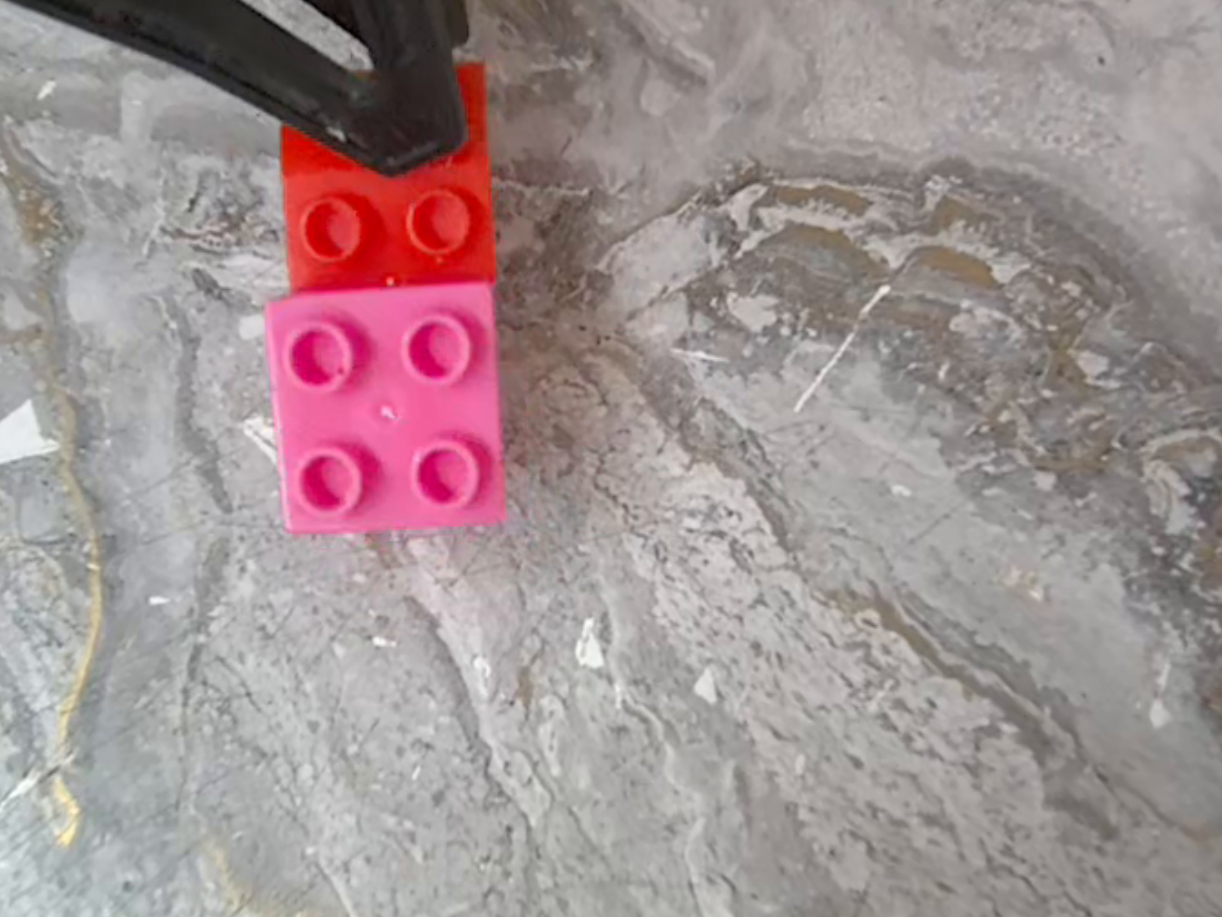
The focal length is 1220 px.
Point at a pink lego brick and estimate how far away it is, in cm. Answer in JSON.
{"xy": [384, 358], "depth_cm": 17.1}
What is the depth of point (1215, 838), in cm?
18.8
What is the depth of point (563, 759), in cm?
19.5
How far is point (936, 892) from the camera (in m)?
0.188
